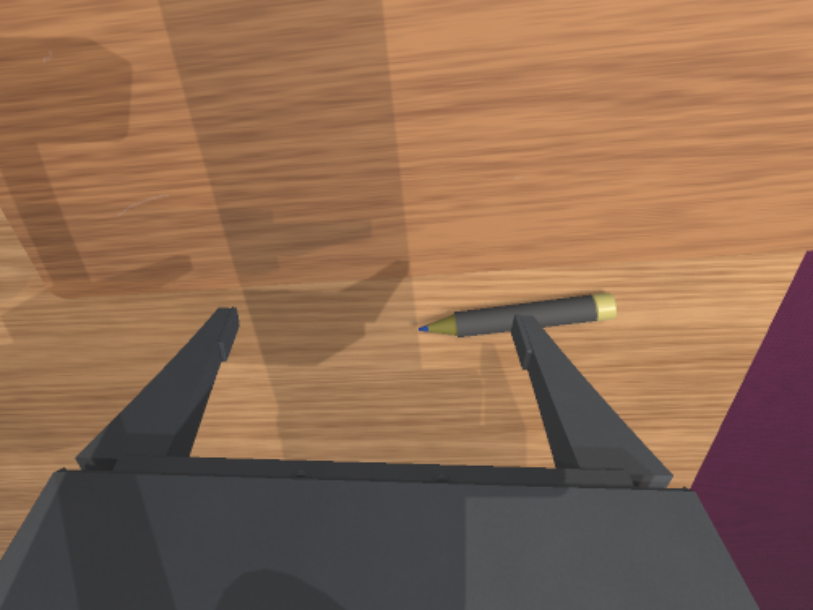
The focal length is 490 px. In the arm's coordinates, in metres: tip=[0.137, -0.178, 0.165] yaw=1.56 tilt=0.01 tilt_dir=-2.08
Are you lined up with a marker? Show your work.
Marker: at (537, 309)
Going straight down, the gripper lands at: (378, 216)
Error right in the picture ~ 0.089 m
Error up in the picture ~ -0.050 m
Picture right, in the arm's axes = (cos(yaw), sin(yaw)) = (cos(1.56), sin(1.56)) = (0.011, 1.000)
Picture up, in the arm's axes = (-sin(yaw), cos(yaw)) = (-1.000, 0.011)
Move = error right * picture right + error up * picture up = 0.089 * (0.011, 1.000) + (-0.050) * (-1.000, 0.011) = (0.051, 0.088) m
Goal = tip + move = (0.137, -0.178) + (0.051, 0.088) = (0.188, -0.090) m
Length of the move = sqrt(0.051**2 + 0.088**2) = 0.102 m
Lined up (within 0.02 m)? 0.102 >= 0.02, so no
